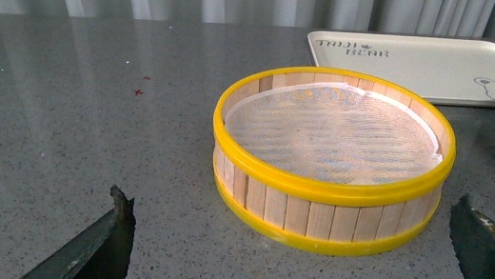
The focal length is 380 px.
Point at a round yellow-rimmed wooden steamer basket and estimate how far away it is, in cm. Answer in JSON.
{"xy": [310, 214], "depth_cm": 27.9}
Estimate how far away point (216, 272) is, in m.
0.278
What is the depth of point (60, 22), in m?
0.761
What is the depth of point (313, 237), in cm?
29.0
